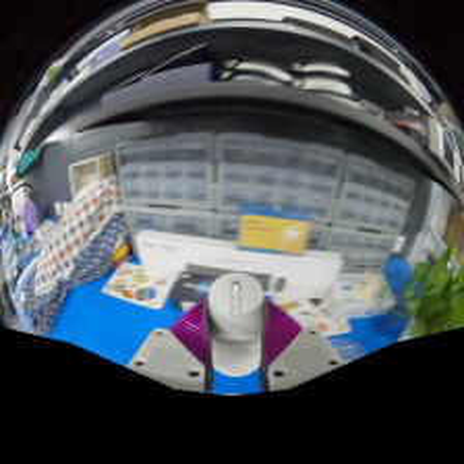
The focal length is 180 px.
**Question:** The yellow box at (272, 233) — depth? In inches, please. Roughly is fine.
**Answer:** Roughly 14 in

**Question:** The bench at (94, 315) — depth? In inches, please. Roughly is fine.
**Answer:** Roughly 13 in

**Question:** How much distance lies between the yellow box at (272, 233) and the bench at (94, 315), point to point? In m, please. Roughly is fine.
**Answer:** Roughly 0.50 m

